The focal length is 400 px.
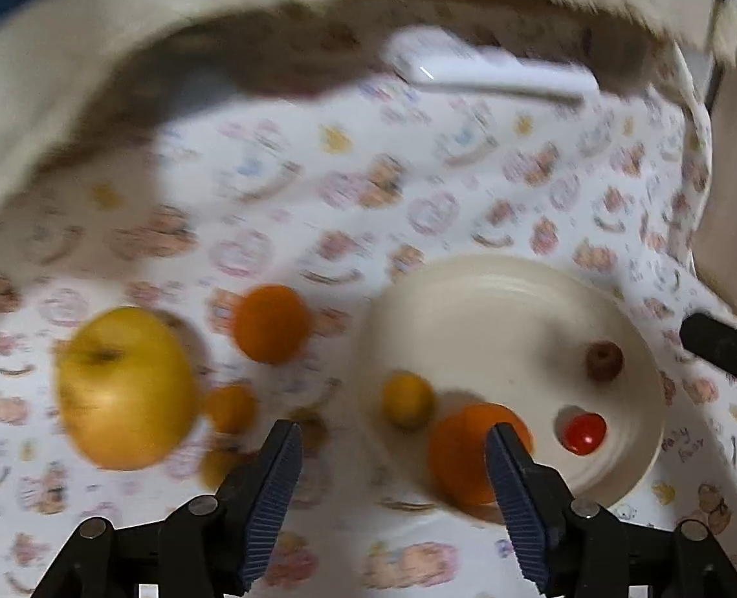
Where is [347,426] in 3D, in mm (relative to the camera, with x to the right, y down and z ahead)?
(-12, 73, 220)

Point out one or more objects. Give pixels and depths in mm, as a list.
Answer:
- apple (124, 390): 162 mm
- big orange (461, 458): 163 mm
- plate (522, 289): 276 mm

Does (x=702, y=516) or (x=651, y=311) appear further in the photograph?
(x=651, y=311)

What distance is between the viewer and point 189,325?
256 millimetres

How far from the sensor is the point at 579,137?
0.267 m

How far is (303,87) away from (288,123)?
3.0cm

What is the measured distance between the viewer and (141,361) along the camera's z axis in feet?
0.566

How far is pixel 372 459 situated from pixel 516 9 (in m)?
0.420

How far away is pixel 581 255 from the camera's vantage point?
334 millimetres

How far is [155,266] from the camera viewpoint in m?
0.223

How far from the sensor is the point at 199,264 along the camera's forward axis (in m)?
0.237

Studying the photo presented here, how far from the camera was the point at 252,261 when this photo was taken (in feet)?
0.819

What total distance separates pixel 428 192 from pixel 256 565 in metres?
0.242

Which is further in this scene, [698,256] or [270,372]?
[698,256]

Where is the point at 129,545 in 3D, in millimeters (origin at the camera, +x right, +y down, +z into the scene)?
(-53, 51, 62)

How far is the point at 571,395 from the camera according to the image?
223 mm

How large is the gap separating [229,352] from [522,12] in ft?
1.354

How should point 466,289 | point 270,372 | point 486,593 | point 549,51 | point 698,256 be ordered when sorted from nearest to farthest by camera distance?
point 486,593
point 270,372
point 466,289
point 549,51
point 698,256
